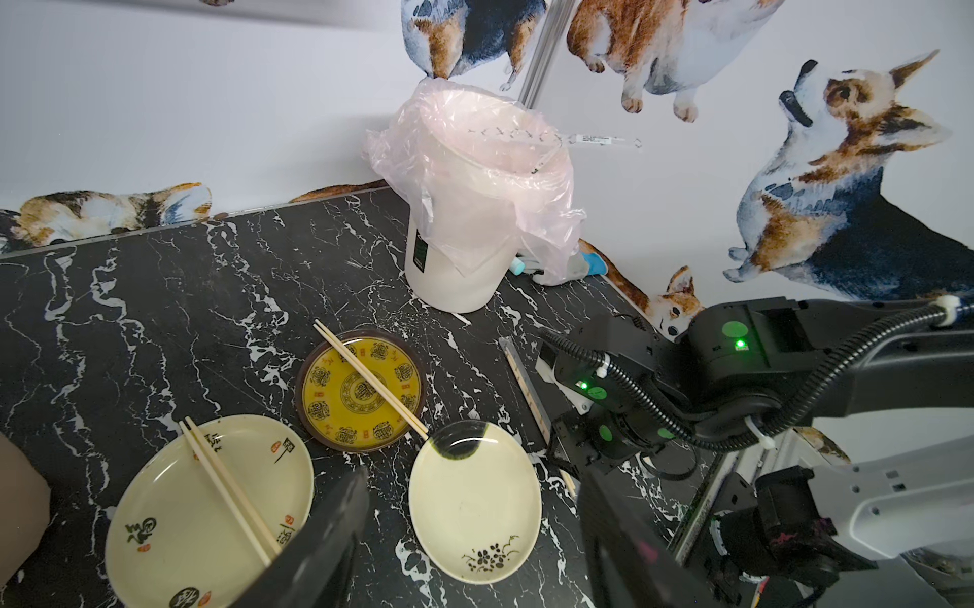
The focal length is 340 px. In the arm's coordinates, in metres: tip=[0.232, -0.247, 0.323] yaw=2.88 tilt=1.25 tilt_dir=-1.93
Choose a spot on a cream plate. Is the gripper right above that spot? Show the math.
Cream plate: at (188, 517)
Where the gripper would land: (375, 596)
Offset right in the picture ≈ -0.170 m
Offset up in the picture ≈ 0.046 m
Picture right, in the arm's axes = (cos(yaw), sin(yaw)) = (cos(2.88), sin(2.88)) = (-0.966, 0.259)
Picture up, in the arm's axes = (-sin(yaw), cos(yaw)) = (-0.259, -0.966)
Move = offset right × picture right + offset up × picture up = -0.170 × (-0.966, 0.259) + 0.046 × (-0.259, -0.966) = (0.152, -0.088) m
Target = tip + move = (0.232, -0.247) + (0.152, -0.088) = (0.384, -0.335) m
Length of the move = √(0.152² + (-0.088)²) = 0.176 m
Lined up (within 0.02 m)? 0.176 ≥ 0.02, so no
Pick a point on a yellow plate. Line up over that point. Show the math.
Yellow plate: at (345, 402)
Where the gripper would land: (375, 596)
Offset right in the picture ≈ -0.068 m
Offset up in the picture ≈ 0.163 m
Picture right, in the arm's axes = (cos(yaw), sin(yaw)) = (cos(2.88), sin(2.88)) = (-0.966, 0.259)
Picture up, in the arm's axes = (-sin(yaw), cos(yaw)) = (-0.259, -0.966)
Move = offset right × picture right + offset up × picture up = -0.068 × (-0.966, 0.259) + 0.163 × (-0.259, -0.966) = (0.023, -0.175) m
Target = tip + move = (0.232, -0.247) + (0.023, -0.175) = (0.255, -0.422) m
Length of the move = √(0.023² + (-0.175)²) = 0.177 m
Lined up already (within 0.02 m)? 0.177 ≥ 0.02, so no
